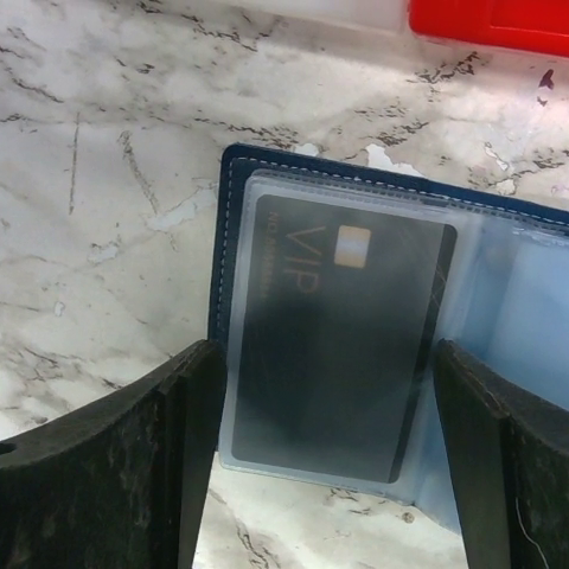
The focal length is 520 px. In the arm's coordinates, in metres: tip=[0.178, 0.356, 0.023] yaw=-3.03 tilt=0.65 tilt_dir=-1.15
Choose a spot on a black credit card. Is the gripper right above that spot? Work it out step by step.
Black credit card: pixel (339, 313)
Where the gripper would land: (329, 352)
Error right in the picture ~ 0.003 m
Error up in the picture ~ 0.013 m
Picture right, in the arm's axes = (cos(yaw), sin(yaw)) = (cos(-3.03), sin(-3.03)) = (-0.994, -0.111)
Picture up, in the arm's axes = (-sin(yaw), cos(yaw)) = (0.111, -0.994)
Move = error right * picture right + error up * picture up = 0.003 * (-0.994, -0.111) + 0.013 * (0.111, -0.994) = (-0.002, -0.013) m
New position = tip + move = (0.178, 0.356) + (-0.002, -0.013) = (0.176, 0.343) m
Distance to move = sqrt((-0.002)**2 + (-0.013)**2) = 0.013 m
Lined up (within 0.02 m)? 0.013 < 0.02, so yes
